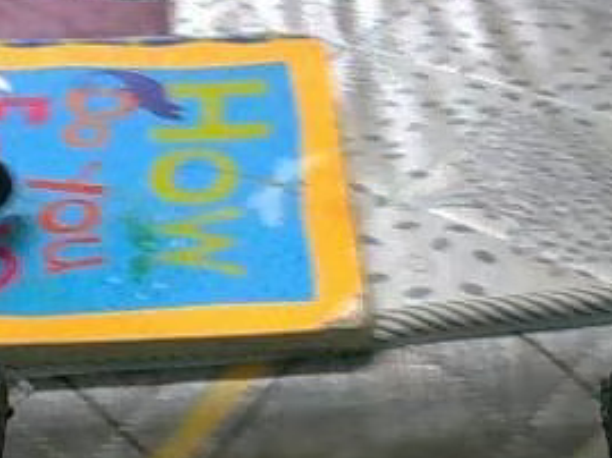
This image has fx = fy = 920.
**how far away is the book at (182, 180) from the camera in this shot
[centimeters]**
33.8 centimetres from the camera.

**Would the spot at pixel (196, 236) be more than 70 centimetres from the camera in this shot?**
no

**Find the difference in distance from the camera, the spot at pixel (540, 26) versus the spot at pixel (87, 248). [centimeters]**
I'd say 16.7 centimetres.

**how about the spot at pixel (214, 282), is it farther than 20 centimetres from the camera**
yes

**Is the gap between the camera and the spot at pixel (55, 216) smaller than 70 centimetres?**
yes

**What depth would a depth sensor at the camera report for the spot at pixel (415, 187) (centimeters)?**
Estimated at 36.4 centimetres.

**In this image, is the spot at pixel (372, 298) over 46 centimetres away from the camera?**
no

